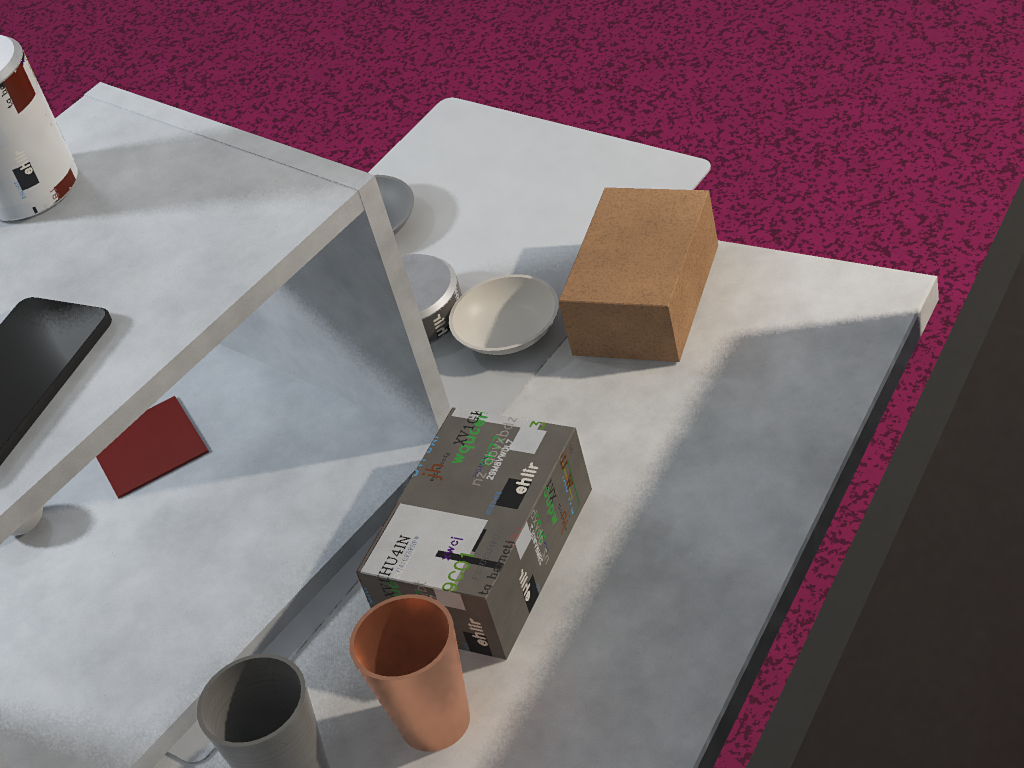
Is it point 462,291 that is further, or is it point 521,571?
point 462,291

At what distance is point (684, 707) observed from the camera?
1195mm

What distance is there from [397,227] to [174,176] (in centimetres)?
32.7

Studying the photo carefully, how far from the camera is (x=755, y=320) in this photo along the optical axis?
4.726 ft

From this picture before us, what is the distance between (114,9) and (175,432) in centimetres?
195.7

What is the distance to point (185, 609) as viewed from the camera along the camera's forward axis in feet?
4.334

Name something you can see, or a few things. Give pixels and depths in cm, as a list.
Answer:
- tile (151, 448): 144.7 cm
- cup (406, 649): 121.4 cm

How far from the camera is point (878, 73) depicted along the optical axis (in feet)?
8.679

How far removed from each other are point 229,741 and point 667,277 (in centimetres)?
48.5

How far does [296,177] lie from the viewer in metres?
1.250

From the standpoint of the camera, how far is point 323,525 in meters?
1.352

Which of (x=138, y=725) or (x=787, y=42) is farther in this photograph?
(x=787, y=42)

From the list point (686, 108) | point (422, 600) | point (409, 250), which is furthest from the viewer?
point (686, 108)

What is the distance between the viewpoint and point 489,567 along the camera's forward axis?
4.021 ft

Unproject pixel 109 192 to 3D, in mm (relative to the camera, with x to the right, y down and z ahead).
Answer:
(-279, -133, 1284)

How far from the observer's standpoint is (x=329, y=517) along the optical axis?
4.452ft

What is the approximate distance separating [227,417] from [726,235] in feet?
3.759

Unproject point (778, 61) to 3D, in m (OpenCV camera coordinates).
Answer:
(0.391, -0.473, 2.716)
